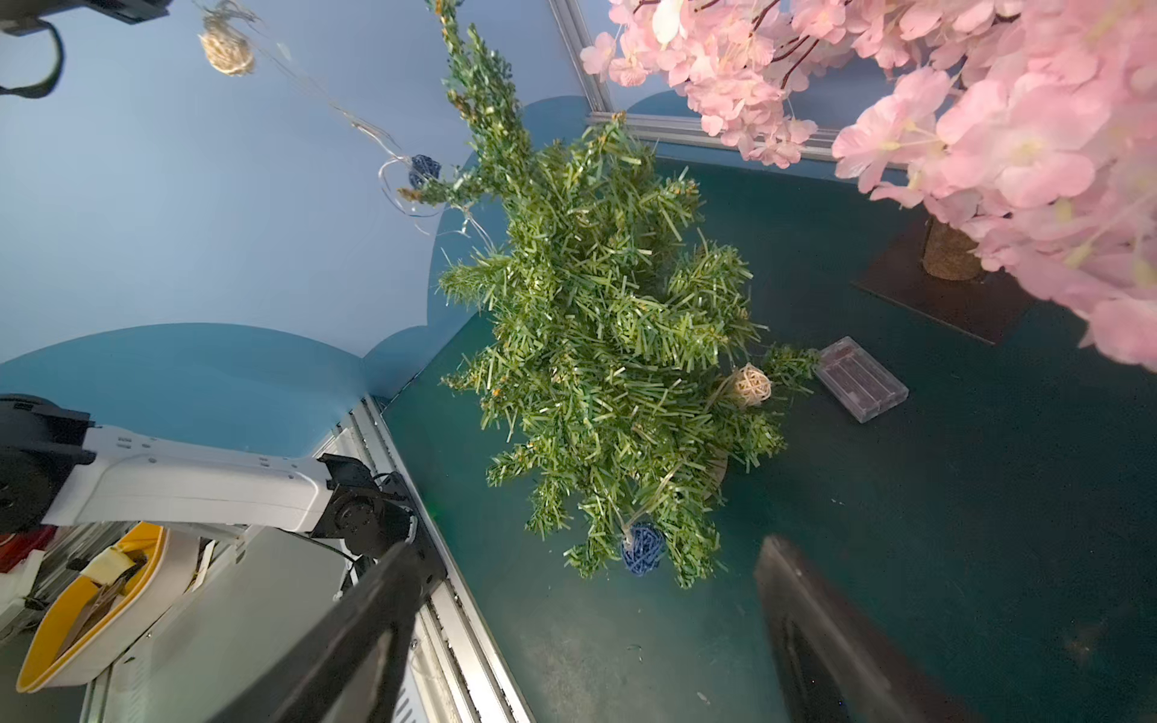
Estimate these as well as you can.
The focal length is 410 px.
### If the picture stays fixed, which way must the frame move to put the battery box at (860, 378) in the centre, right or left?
right

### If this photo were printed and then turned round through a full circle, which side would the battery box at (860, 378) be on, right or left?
right

